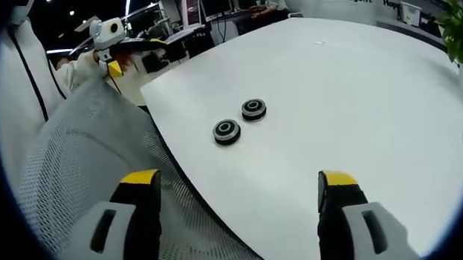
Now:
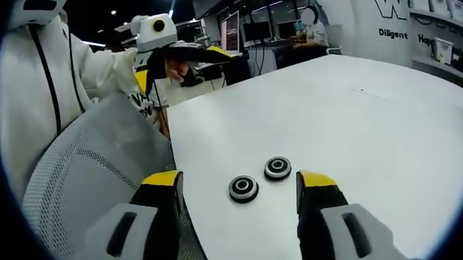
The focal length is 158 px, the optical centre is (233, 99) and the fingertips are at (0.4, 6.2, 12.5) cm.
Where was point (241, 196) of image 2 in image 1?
[225, 137]
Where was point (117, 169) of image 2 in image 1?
[106, 143]
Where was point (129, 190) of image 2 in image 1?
[120, 162]
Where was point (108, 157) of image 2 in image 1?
[95, 134]
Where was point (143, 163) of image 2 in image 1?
[128, 136]
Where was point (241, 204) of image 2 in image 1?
[226, 146]
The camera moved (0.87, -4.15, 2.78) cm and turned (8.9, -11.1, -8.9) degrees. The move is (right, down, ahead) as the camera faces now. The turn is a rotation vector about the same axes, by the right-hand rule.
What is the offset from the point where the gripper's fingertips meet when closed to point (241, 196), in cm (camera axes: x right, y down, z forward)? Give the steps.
In image 1: (225, 137)
Lens distortion: too large to triangulate
Depth ≈ 19.1 cm
Right of the camera ≈ 1.1 cm
Down from the camera ≈ 13.4 cm
Offset = (right, down, depth) − fingertips = (1.1, 13.4, 19.1) − (0.4, 6.2, 12.5) = (0.7, 7.2, 6.6) cm
Between the fingers? no
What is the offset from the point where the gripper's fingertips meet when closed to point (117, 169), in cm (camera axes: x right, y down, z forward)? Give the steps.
In image 1: (106, 143)
Lens distortion: too large to triangulate
Depth ≈ 17.2 cm
Right of the camera ≈ -17.5 cm
Down from the camera ≈ 10.4 cm
Offset = (right, down, depth) − fingertips = (-17.5, 10.4, 17.2) − (0.4, 6.2, 12.5) = (-17.9, 4.2, 4.7) cm
Between the fingers? no
